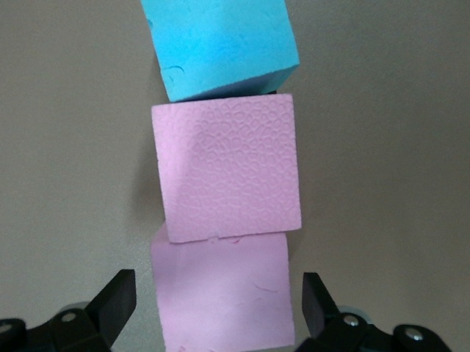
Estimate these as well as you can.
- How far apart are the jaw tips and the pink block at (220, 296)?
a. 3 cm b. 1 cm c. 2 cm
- a
